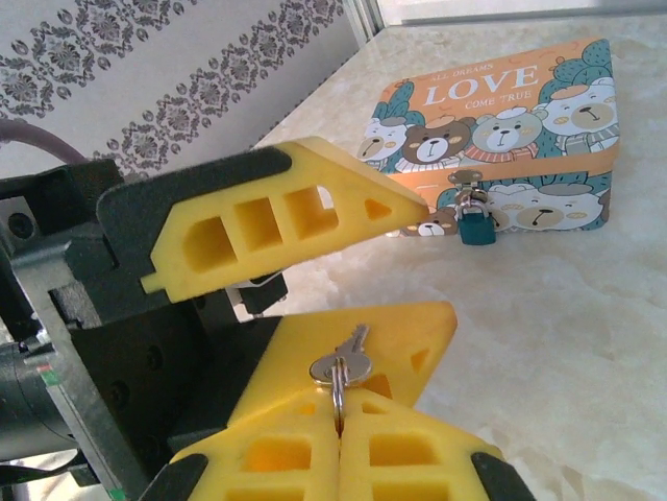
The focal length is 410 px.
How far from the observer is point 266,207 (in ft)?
0.306

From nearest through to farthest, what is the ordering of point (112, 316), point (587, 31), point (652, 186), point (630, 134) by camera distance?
point (112, 316)
point (652, 186)
point (630, 134)
point (587, 31)

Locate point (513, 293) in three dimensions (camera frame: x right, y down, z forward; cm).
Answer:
(12.2, 2.6, 27.7)

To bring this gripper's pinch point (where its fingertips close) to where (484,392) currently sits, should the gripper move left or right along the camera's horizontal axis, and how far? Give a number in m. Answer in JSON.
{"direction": "right", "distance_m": 0.090}

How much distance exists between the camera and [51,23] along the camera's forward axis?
45.3 centimetres

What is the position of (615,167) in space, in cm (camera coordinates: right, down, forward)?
(21.3, -6.6, 30.6)

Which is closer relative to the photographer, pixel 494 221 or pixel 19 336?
pixel 19 336

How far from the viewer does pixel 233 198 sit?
83 mm

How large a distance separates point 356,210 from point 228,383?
6.2 centimetres

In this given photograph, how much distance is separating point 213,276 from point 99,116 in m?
0.534

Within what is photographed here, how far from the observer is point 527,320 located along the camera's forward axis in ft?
0.856

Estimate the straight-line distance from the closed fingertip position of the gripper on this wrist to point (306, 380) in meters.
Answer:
0.013

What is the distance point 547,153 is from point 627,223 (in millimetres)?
86

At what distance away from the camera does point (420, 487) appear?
0.193 feet

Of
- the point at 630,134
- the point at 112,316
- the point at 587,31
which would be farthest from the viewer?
the point at 587,31

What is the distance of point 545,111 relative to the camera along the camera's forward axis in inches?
10.57

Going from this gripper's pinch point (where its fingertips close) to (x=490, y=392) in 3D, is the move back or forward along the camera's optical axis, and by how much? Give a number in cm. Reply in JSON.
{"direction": "forward", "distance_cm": 15.0}

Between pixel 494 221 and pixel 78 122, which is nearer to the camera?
pixel 494 221

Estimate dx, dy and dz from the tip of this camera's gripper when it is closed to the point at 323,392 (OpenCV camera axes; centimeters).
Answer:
(-0.3, -0.6, -0.6)

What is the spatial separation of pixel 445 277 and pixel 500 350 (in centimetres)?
7.1

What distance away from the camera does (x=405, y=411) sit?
7.8 cm

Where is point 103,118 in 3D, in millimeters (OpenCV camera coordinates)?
(-292, -173, 515)

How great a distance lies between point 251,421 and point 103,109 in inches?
21.97

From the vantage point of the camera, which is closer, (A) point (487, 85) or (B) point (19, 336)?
(B) point (19, 336)

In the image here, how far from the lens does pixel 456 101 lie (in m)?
0.316

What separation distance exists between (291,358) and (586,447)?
182 millimetres

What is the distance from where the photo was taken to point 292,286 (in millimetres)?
370
